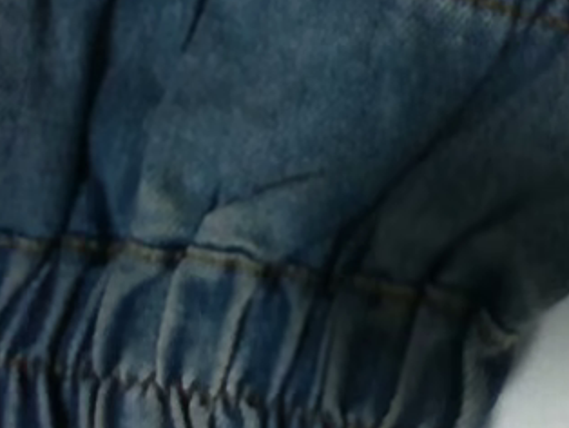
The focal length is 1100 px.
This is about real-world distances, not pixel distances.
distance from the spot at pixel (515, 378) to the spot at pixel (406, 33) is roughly 6.9 cm
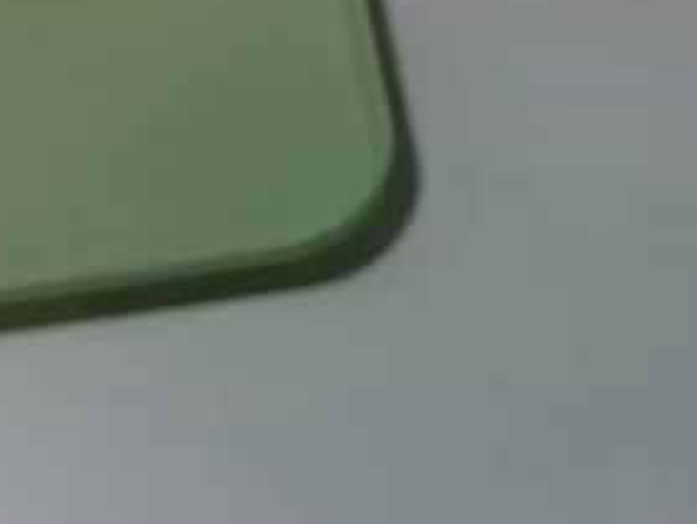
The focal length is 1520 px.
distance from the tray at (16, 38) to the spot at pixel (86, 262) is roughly 5.9 cm
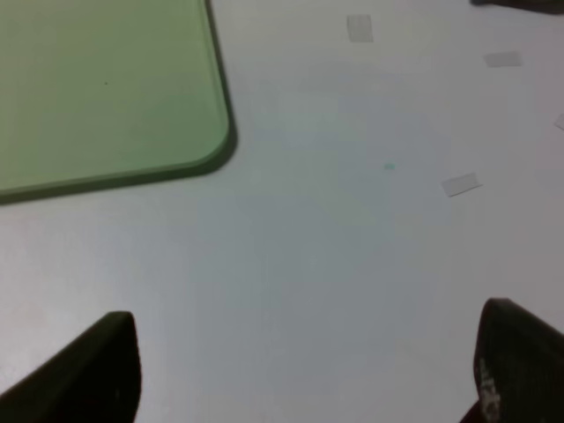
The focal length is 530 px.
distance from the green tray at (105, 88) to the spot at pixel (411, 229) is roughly 21.1 cm
